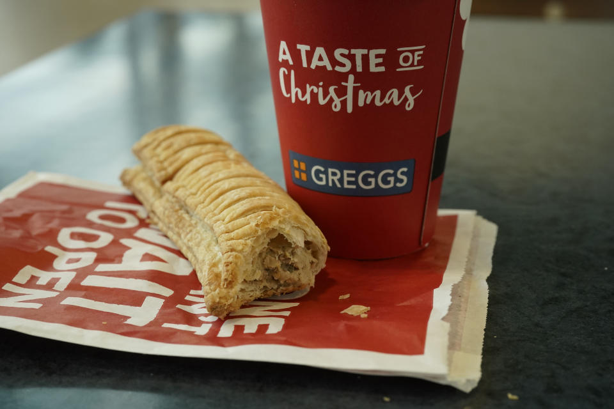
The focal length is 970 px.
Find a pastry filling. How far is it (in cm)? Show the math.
Pixel: (285, 264)
Endpoints: (254, 270), (316, 258)
Apparent size = √((316 − 254)² + (270 − 258)²) = 63 px
True size ≈ 2.6 cm
Distance = focal length × true size ÷ apparent size = 970 × 2.6 ÷ 63 = 40.0 cm
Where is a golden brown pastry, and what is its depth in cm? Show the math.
Pixel: (224, 217)
Endpoints: (142, 138), (303, 288)
Apparent size = √((303 − 142)² + (288 − 138)²) = 220 px
True size ≈ 9.2 cm
Distance = focal length × true size ÷ apparent size = 970 × 9.2 ÷ 220 = 40.6 cm
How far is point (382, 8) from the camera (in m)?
0.385
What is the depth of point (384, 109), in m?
0.406
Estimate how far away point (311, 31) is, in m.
0.396
